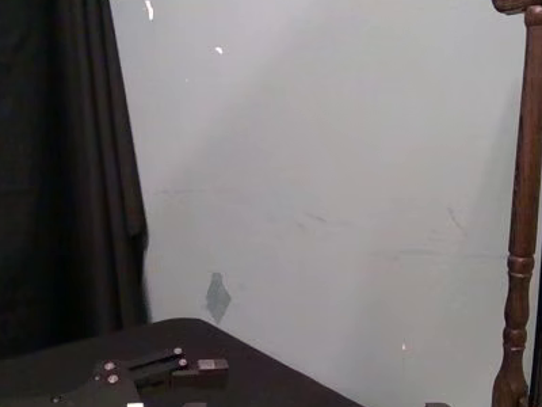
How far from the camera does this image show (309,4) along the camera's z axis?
54.7 cm

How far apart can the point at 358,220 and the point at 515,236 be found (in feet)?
0.837

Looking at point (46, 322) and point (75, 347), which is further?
point (46, 322)

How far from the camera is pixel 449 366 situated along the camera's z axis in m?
0.443

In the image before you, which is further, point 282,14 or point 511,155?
point 282,14

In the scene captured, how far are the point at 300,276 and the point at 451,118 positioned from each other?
25.4cm

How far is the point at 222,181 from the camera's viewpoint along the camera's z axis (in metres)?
0.720

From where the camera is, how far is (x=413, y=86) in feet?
1.506

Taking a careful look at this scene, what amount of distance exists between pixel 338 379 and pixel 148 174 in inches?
19.55

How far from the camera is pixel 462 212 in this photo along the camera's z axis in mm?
433

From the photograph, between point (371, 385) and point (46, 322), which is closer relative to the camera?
point (371, 385)

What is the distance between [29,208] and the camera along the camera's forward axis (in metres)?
0.865

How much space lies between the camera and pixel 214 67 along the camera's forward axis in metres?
0.701

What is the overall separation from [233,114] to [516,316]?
0.473 m

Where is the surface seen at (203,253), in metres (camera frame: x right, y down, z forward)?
(-0.098, 0.074, 0.787)

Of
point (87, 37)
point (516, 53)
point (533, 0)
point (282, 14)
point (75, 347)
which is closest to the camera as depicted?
point (533, 0)

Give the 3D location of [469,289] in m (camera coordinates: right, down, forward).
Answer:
(0.163, 0.071, 0.427)

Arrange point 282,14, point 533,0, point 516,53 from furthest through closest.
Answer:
point 282,14
point 516,53
point 533,0

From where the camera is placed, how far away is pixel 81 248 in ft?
2.935

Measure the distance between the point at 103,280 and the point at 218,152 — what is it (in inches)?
12.94

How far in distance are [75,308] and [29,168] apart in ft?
0.825

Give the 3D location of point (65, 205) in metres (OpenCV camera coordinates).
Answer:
(-0.343, 0.005, 0.908)

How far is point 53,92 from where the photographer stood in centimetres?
87.7
